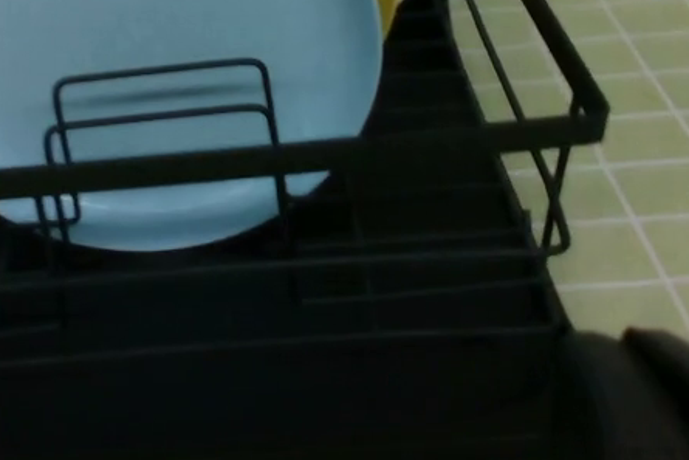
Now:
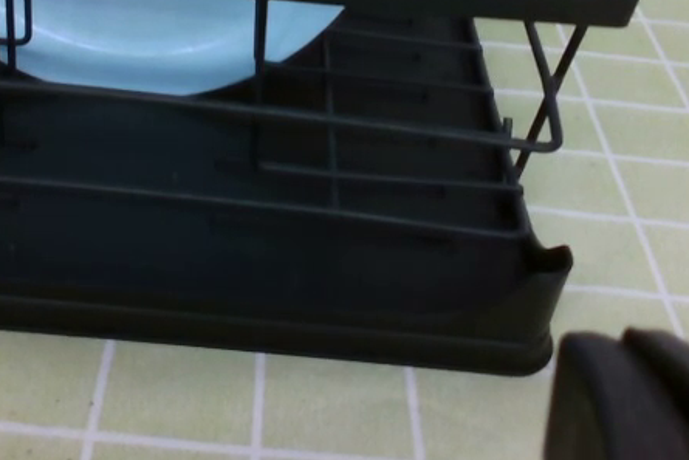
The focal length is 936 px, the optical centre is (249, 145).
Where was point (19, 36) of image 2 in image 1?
[70, 215]
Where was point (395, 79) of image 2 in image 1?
[414, 189]
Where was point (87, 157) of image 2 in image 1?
[147, 317]
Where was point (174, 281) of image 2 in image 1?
[242, 424]
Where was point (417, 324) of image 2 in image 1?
[469, 430]
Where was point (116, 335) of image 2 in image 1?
out of view
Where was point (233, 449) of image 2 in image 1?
out of view
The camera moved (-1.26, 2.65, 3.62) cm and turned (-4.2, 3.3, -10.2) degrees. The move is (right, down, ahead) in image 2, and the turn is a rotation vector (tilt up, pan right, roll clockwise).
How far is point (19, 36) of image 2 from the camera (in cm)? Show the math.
Match in image 1: (70, 215)
Lens distortion: small
Corrected for the turn = (70, 215) rotated by (4.2, -3.3, 10.2) degrees = (10, 109)
Disparity in y = 109 - 36 = 73 px
Pixels from centre = 109 - 145 = -36 px
Depth = (focal length × move down - pixels from centre × move ahead) / disparity = (936 × 2.65 - (-36) × 3.62) / 73 = (2480.4 - (-130.32)) / 73 = 2610.72 / 73 = 35.8 cm
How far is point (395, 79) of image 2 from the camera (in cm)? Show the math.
Match in image 1: (414, 189)
Lens distortion: small
Corrected for the turn = (414, 189) rotated by (4.2, -3.3, 10.2) degrees = (355, 144)
Disparity in y = 144 - 79 = 65 px
Pixels from centre = 144 - 145 = -1 px
Depth = (focal length × move down - pixels from centre × move ahead) / disparity = (936 × 2.65 - (-1) × 3.62) / 65 = (2480.4 - (-3.62)) / 65 = 2484.02 / 65 = 38.2 cm
